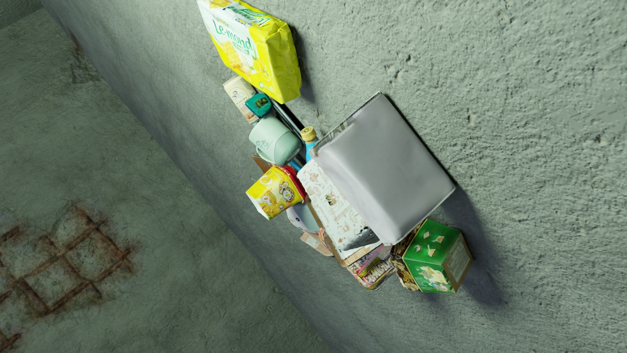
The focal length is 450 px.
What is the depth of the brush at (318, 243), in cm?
137.2
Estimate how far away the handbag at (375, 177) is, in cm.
70.8
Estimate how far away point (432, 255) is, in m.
0.761
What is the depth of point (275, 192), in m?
1.115
